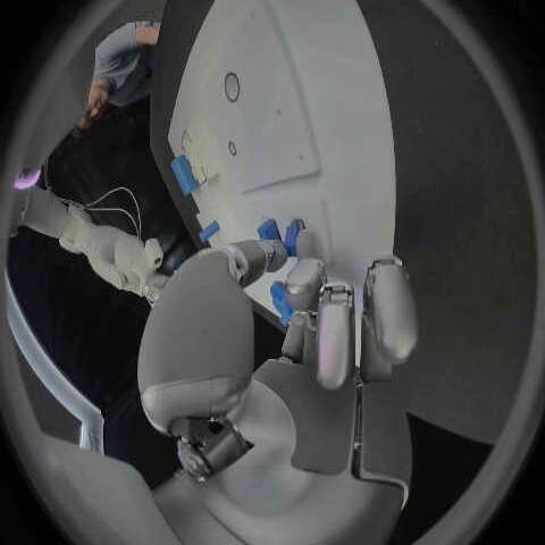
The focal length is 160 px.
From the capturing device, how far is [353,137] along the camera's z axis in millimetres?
73

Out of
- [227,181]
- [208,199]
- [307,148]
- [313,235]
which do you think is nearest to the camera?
[307,148]

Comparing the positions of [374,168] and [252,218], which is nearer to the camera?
[374,168]

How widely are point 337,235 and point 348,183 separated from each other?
38 mm

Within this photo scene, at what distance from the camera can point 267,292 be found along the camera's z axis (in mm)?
310

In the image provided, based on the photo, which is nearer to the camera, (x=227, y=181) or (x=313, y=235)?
(x=313, y=235)

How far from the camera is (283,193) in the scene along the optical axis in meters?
0.138

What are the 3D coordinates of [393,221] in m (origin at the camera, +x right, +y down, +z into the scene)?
(0.078, -0.027, 0.083)

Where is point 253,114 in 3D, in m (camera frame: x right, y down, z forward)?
(-0.017, -0.102, 0.099)

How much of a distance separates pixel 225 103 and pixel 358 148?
0.404ft

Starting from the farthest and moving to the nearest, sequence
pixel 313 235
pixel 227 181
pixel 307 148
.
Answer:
pixel 227 181
pixel 313 235
pixel 307 148

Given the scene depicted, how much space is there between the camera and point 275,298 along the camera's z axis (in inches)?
9.82

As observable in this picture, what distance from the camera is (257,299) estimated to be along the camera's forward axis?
39.1 centimetres

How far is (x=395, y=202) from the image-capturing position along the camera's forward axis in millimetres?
76

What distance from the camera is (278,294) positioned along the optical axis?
0.238 m

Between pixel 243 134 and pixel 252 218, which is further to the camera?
pixel 252 218

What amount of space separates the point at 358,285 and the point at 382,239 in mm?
48

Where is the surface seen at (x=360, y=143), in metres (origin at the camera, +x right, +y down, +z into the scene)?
(0.051, -0.062, 0.072)

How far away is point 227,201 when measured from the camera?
0.702 ft

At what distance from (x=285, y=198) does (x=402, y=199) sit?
0.096 metres

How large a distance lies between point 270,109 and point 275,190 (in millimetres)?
62

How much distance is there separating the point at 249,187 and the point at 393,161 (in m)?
0.134

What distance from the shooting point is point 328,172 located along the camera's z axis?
0.319ft
